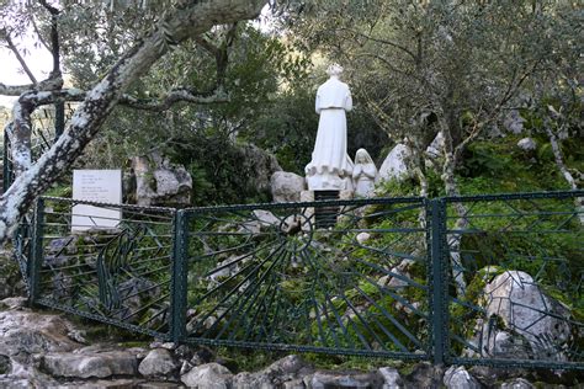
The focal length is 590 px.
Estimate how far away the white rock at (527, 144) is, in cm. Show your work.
Edges: (516, 144), (536, 144)
Actual size: about 33.0 cm
Apparent size = 536 - 516 = 20 px
Depth = focal length * actual size / apparent size = 590 * 33.0 / 20 = 973.5 cm
